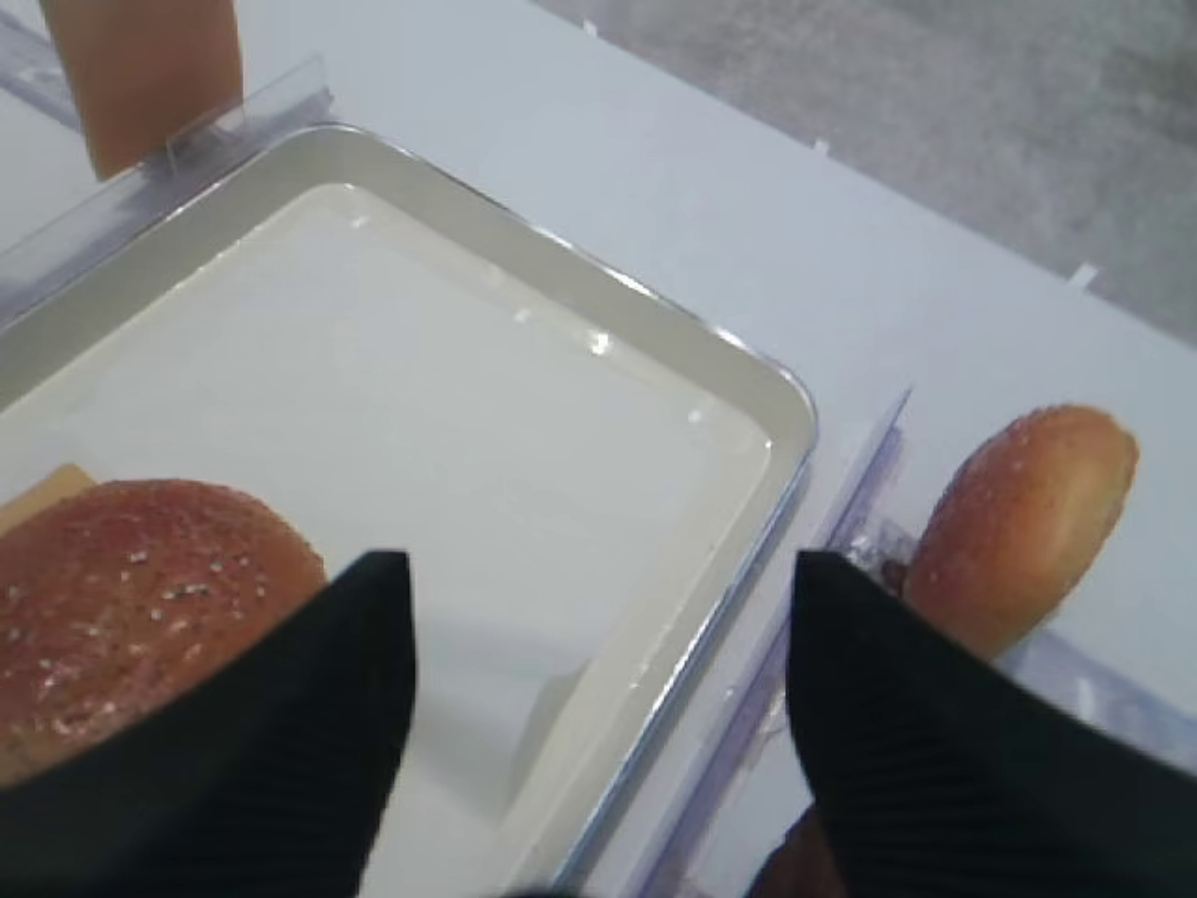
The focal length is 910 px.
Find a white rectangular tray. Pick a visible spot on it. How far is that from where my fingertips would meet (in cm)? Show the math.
Where the fingertips would meet: pixel (600, 606), depth: about 12.2 cm
White rectangular tray: pixel (346, 341), depth: about 36.0 cm
Forward = object depth - fingertip depth = 36.0 - 12.2 = 23.8 cm
Right of the fingertips: about -10.1 cm
Down from the fingertips: about -5.6 cm
Distance = sqrt(forward^2 + right^2 + down^2) = sqrt(23.8^2 + (-10.1)^2 + (-5.6)^2) = 26.5 cm
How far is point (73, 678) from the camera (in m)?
0.197
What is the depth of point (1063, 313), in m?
0.438
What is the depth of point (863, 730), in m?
0.087
